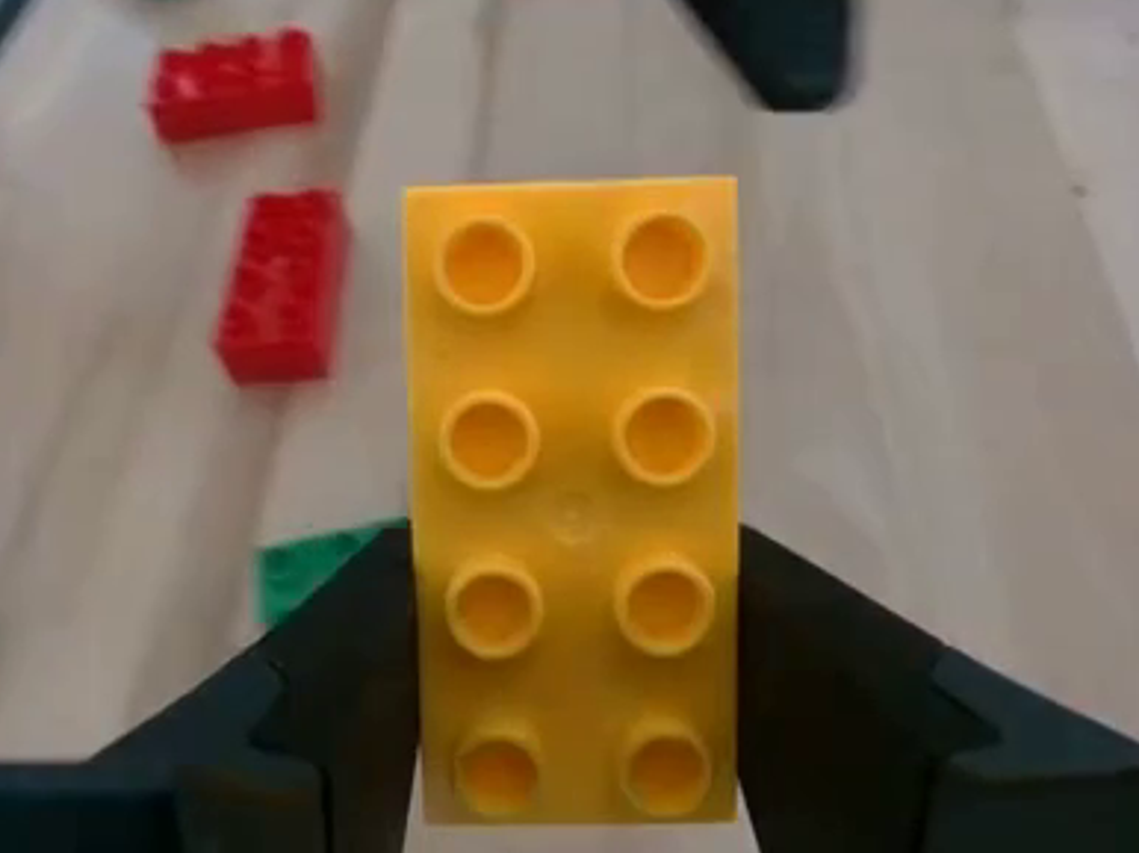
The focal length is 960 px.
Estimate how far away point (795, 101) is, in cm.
11.4
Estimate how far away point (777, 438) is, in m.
0.253
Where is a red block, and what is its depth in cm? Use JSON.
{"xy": [272, 337], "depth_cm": 27.7}
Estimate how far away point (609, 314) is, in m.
0.089
